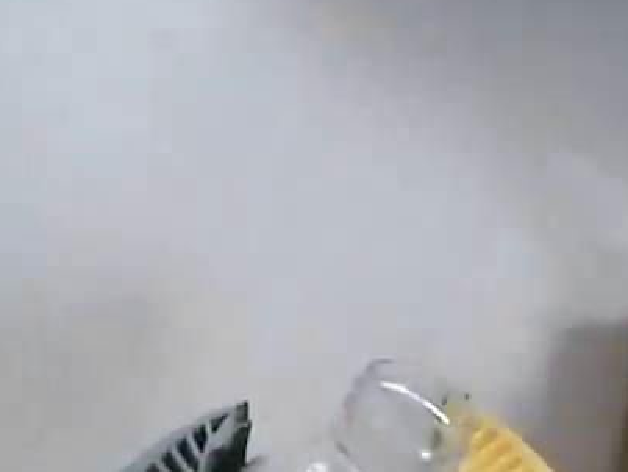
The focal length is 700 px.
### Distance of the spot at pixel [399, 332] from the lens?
Approximately 274 millimeters

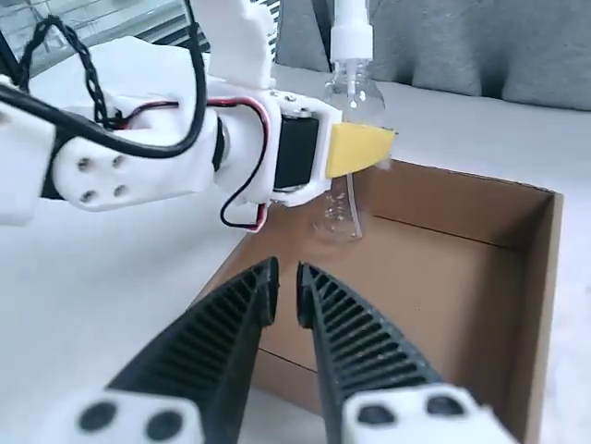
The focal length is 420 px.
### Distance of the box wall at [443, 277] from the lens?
Approximately 280 millimeters

